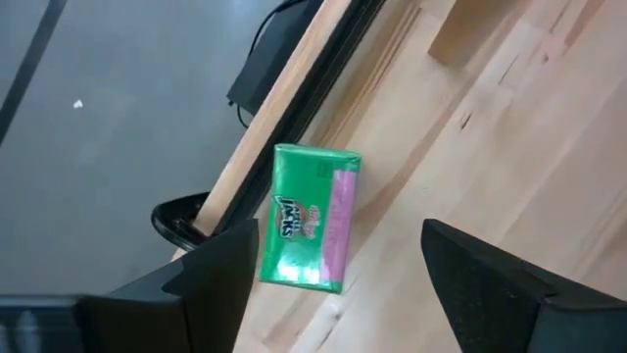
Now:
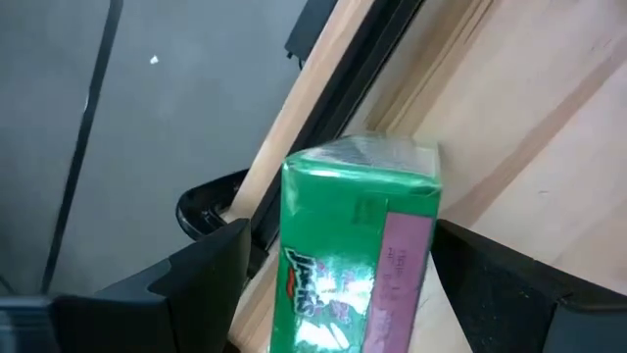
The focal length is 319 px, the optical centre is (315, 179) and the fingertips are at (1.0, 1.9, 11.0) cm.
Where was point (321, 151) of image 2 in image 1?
[293, 145]
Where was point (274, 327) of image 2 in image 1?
[266, 252]
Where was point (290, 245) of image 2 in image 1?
[279, 194]
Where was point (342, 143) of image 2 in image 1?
[301, 145]
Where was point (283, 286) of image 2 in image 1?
[273, 220]
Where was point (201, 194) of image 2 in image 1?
[171, 208]
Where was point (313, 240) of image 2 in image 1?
[294, 188]
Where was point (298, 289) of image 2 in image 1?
[283, 220]
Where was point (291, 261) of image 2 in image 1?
[279, 203]
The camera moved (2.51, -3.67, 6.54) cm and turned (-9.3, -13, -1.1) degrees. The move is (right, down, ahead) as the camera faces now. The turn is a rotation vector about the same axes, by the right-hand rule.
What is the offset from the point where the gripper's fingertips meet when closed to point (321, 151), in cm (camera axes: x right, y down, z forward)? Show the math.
Match in image 1: (293, 145)
Lens distortion: small
With the camera's turn undone = (293, 145) rotated by (9.3, 13, 1.1) degrees = (368, 91)
Parallax in y = 91 − 151 = -60 px
Pixels from centre = 91 − 179 = -88 px
Depth = (focal length × move down − pixels from centre × move ahead) / parallax = (319 × (-3.67) − (-88) × 6.54) / (-60) = (-1170.73 − (-575.52)) / (-60) = -595.21 / (-60) = 9.9 cm
Right of the camera = (x − centre x) × depth / focal length = (321 − 315) × 9.9 / 319 = 0.2 cm
Down from the camera = (y − centre y) × depth / focal length = (151 − 179) × 9.9 / 319 = -0.9 cm
Offset = (right, down, depth) − fingertips = (0.2, -0.9, 9.9) − (1.0, 1.9, 11.0) = (-0.8, -2.8, -1.1) cm
Would the fingertips close on that exact spot? no
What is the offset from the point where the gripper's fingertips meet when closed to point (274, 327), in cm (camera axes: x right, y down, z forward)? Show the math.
Match in image 1: (266, 252)
Lens distortion: small
With the camera's turn undone = (266, 252) rotated by (9.3, 13, 1.1) degrees = (338, 198)
Parallax in y = 198 − 327 = -129 px
Pixels from centre = 198 − 179 = 19 px
Depth = (focal length × move down − pixels from centre × move ahead) / parallax = (319 × (-3.67) − 19 × 6.54) / (-129) = (-1170.73 − 124.26) / (-129) = -1294.99 / (-129) = 10.0 cm
Right of the camera = (x − centre x) × depth / focal length = (274 − 315) × 10.0 / 319 = -1.3 cm
Down from the camera = (y − centre y) × depth / focal length = (327 − 179) × 10.0 / 319 = 4.6 cm
Offset = (right, down, depth) − fingertips = (-1.3, 4.6, 10.0) − (1.0, 1.9, 11.0) = (-2.3, 2.7, -1.0) cm
Would the fingertips close on that exact spot? no
